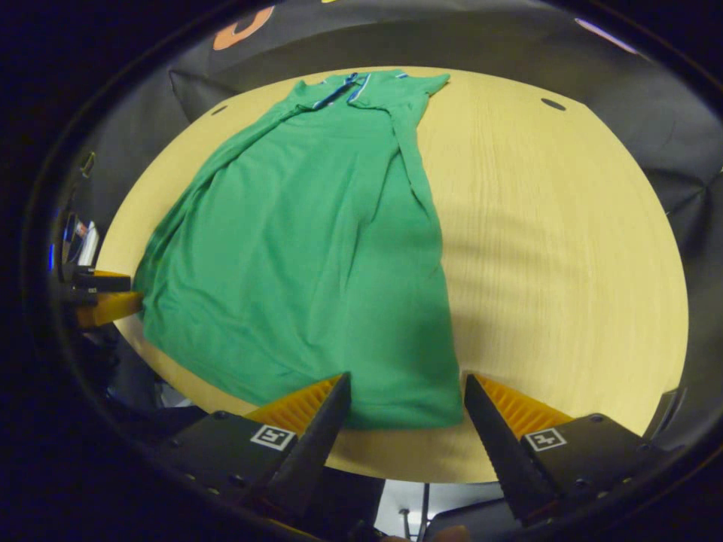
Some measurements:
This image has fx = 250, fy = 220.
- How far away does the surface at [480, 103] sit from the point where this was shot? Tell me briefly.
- 0.246 meters or so.
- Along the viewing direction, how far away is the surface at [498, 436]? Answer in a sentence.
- It's roughly 0.070 meters from the lens.
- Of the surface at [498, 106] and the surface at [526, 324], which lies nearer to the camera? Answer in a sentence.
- The surface at [526, 324] sits closer.
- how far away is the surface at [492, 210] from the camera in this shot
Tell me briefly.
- Around 0.167 meters.
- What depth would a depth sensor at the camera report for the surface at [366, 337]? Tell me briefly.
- Around 0.147 meters.
